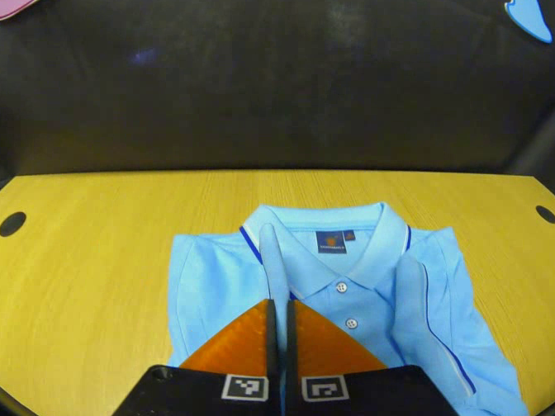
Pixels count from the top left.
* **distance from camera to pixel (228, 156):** 12.2 inches
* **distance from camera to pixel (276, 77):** 9.5 inches
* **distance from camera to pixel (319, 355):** 3.5 inches
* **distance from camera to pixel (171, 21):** 7.1 inches
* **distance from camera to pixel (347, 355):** 3.5 inches
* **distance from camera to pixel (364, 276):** 7.8 inches
